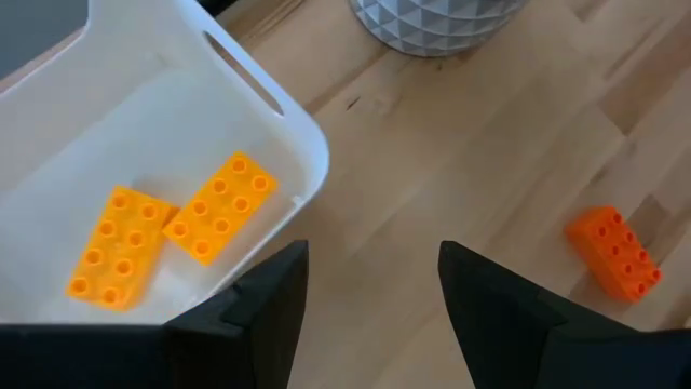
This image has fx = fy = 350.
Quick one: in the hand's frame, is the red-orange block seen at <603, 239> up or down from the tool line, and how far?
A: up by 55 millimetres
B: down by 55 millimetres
B
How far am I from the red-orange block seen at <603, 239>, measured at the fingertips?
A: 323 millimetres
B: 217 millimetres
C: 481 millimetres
B
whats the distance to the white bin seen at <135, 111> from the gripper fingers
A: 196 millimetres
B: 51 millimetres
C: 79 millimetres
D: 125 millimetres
A
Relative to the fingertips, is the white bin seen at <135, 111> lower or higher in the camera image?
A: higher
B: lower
A
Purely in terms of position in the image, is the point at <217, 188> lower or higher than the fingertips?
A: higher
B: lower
A
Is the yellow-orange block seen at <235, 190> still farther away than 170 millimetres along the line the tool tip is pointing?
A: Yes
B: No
B
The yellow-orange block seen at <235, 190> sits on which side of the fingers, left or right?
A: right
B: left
B
